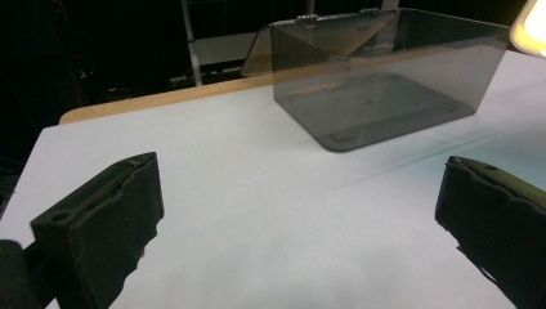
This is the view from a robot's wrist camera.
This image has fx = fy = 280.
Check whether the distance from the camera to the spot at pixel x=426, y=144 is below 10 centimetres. nope
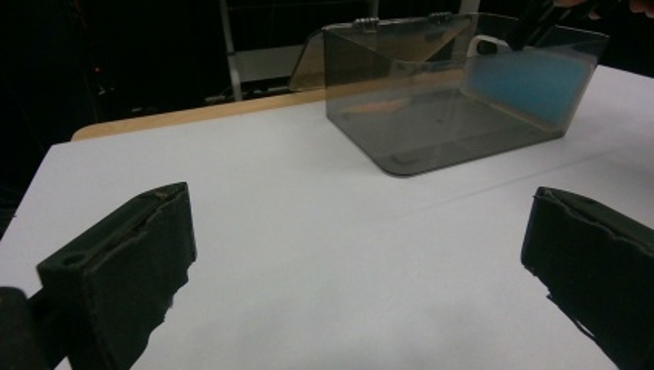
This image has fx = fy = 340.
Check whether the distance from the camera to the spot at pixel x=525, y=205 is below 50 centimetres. yep
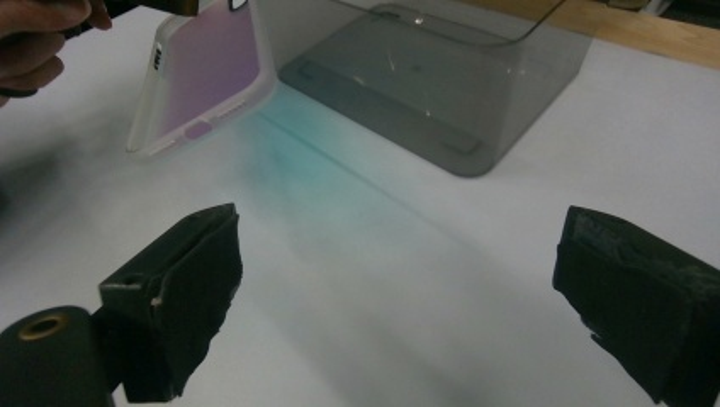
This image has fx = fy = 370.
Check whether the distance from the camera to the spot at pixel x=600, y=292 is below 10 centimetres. yep
